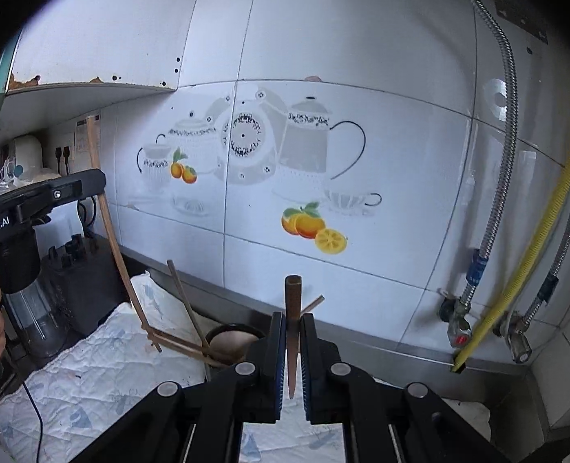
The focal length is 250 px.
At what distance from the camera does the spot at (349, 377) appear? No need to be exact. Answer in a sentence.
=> The z-distance from the camera to the spot at (349, 377) is 70 mm.
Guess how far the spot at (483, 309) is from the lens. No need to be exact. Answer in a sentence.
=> The scene depth at the spot at (483, 309) is 288 mm.
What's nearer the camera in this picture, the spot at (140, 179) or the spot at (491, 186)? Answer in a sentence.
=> Between the spot at (140, 179) and the spot at (491, 186), the one that comes first in depth is the spot at (491, 186).
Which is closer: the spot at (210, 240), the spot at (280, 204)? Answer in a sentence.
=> Between the spot at (210, 240) and the spot at (280, 204), the lens is nearest to the spot at (280, 204).
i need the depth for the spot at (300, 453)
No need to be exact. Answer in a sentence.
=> The spot at (300, 453) is at a depth of 259 mm.
